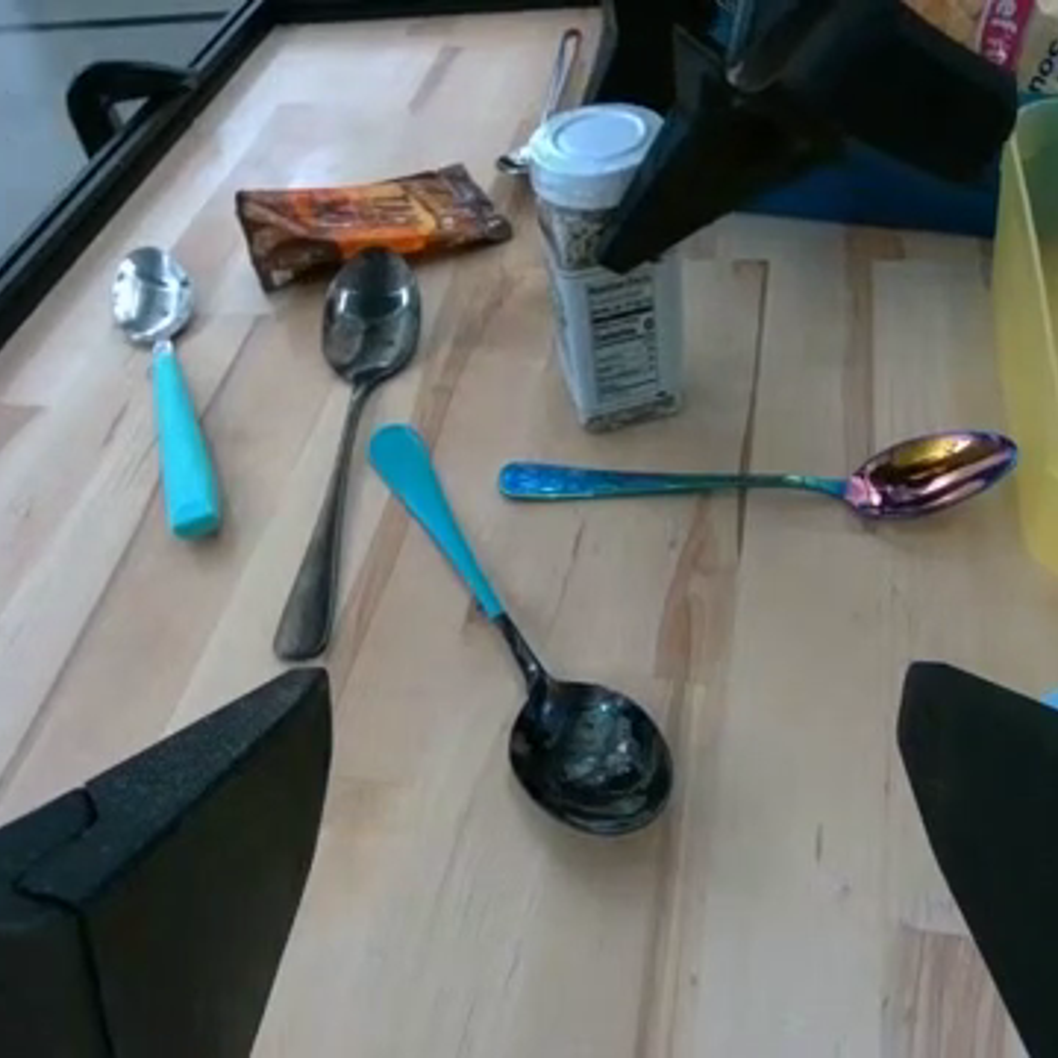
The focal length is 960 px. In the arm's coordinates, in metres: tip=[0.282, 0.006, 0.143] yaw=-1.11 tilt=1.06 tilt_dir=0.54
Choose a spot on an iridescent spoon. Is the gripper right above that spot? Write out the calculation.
Iridescent spoon: at (789, 480)
Where the gripper would land: (664, 1040)
Error right in the picture ≈ 0.059 m
Error up in the picture ≈ 0.176 m
Picture right, in the arm's axes = (cos(yaw), sin(yaw)) = (cos(-1.11), sin(-1.11)) = (0.445, -0.896)
Picture up, in the arm's axes = (-sin(yaw), cos(yaw)) = (0.896, 0.445)
Move = error right × picture right + error up × picture up = 0.059 × (0.445, -0.896) + 0.176 × (0.896, 0.445) = (0.184, 0.025) m
New position = tip + move = (0.282, 0.006) + (0.184, 0.025) = (0.466, 0.031) m
Length of the move = √(0.184² + 0.025²) = 0.186 m
Lined up (within 0.02 m)? 0.186 ≥ 0.02, so no
